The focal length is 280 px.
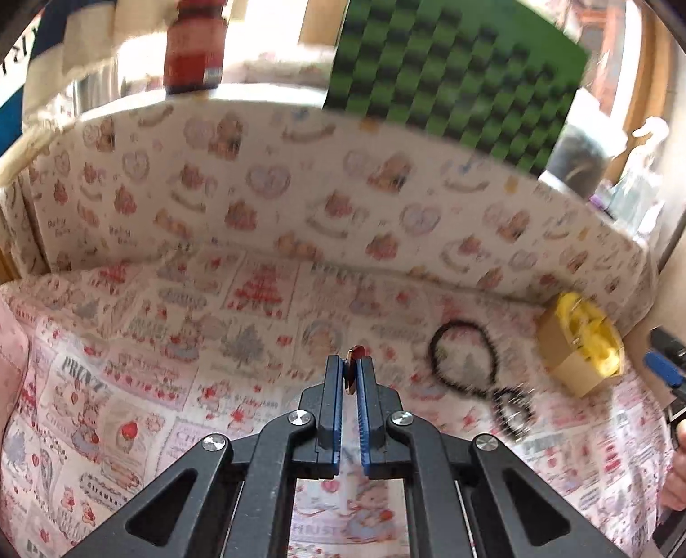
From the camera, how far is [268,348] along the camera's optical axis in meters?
0.179

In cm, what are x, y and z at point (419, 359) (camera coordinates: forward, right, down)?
(19.5, 5.7, 6.0)

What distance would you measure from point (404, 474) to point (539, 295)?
32.9 cm

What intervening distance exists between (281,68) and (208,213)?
6.73 inches

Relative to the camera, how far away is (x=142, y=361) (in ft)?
0.479

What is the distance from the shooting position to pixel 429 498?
0.041 m

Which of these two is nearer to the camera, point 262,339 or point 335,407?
point 335,407

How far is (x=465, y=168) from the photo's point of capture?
0.194 meters

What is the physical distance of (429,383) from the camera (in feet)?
0.595

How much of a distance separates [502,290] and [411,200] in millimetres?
165

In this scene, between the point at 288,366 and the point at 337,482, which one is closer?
the point at 337,482

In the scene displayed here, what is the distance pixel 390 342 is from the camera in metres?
0.202

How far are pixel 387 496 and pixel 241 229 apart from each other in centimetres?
23.5

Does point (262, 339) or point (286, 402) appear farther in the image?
point (262, 339)

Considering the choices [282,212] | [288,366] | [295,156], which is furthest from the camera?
[282,212]

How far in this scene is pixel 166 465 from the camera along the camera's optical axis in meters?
0.097

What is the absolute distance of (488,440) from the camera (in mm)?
58

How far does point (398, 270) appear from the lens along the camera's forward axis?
269mm

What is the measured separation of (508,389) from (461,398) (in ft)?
0.157

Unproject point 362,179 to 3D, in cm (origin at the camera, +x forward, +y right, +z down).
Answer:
(20.7, 1.5, -7.8)

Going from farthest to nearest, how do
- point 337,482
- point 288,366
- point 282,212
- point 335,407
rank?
point 282,212 > point 288,366 > point 337,482 > point 335,407

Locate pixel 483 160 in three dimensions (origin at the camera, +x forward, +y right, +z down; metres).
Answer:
(0.187, 0.112, -0.097)

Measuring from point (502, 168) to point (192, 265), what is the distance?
0.282 m
